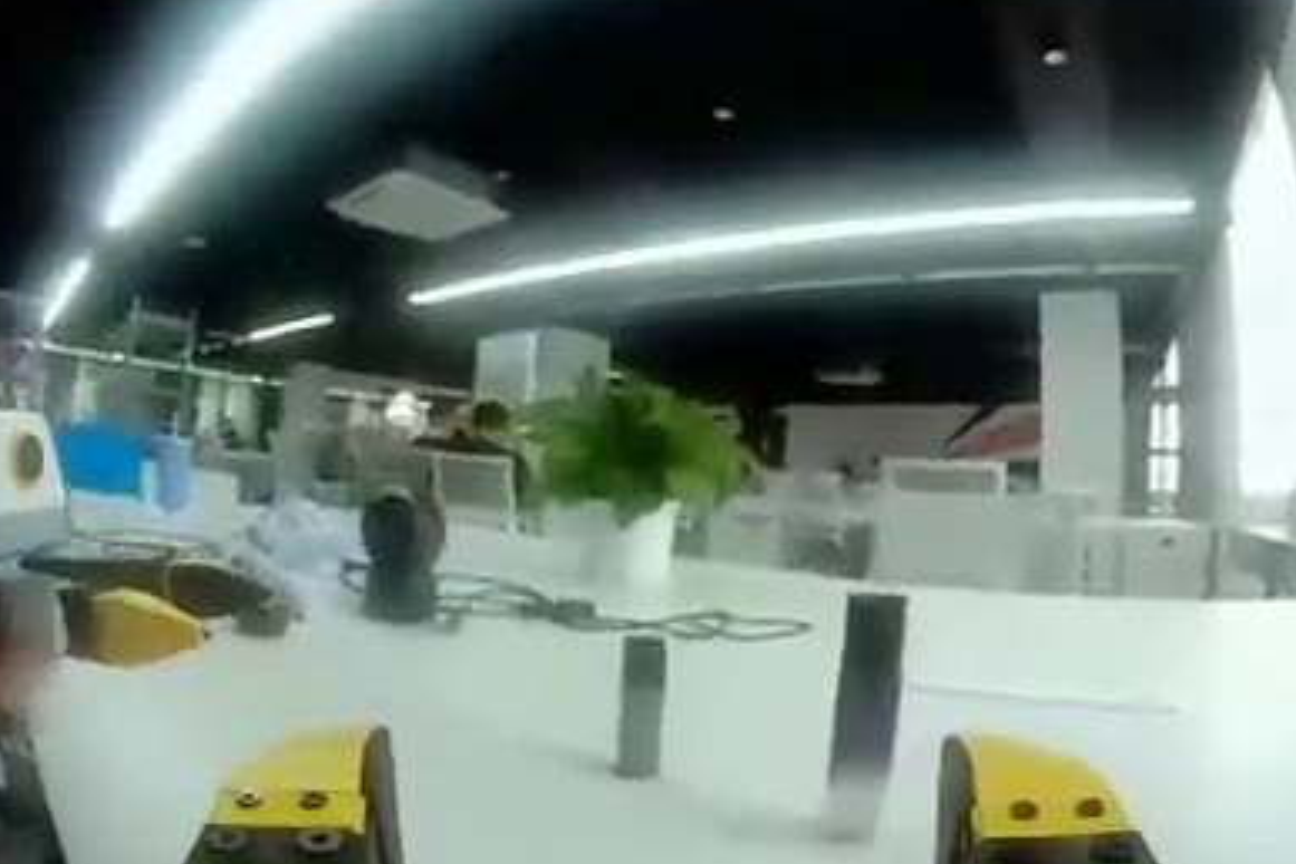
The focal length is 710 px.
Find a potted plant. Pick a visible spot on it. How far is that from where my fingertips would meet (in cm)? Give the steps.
Where the fingertips would meet: at (750, 696), depth ≈ 12.8 cm
Potted plant: at (634, 450), depth ≈ 100.7 cm
Forward = object depth − fingertip depth = 100.7 − 12.8 = 87.9 cm
Right of the fingertips ≈ -9.2 cm
Down from the fingertips ≈ 0.7 cm
Straight-line distance = √(forward² + right² + down²) = √(87.9² + (-9.2)² + 0.7²) = 88.4 cm
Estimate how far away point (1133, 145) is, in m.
2.979
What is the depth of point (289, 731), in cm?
34.3
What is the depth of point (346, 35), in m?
2.527
